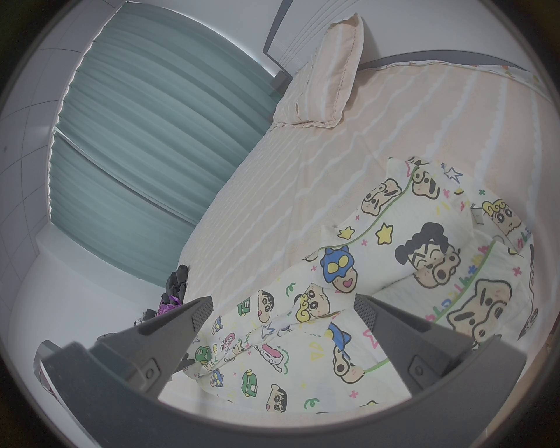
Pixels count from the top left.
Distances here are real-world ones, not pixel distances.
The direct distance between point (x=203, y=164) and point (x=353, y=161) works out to 59 in.
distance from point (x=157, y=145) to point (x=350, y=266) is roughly 69 in
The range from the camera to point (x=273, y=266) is 11 in.
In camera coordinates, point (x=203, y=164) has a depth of 53 in.
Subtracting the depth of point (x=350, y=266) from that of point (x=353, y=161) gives 4 in.
